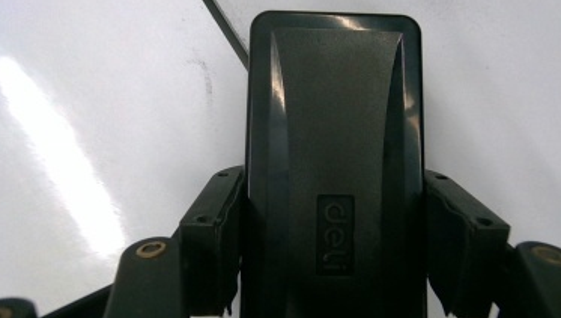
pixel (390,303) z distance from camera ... 2.9 inches
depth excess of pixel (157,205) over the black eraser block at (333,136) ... 1.4 inches
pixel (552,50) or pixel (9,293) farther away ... Pixel (552,50)
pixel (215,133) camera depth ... 4.7 inches
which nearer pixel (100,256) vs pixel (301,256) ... Pixel (301,256)
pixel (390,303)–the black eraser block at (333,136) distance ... 1.6 inches
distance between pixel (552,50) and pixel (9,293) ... 9.0 inches
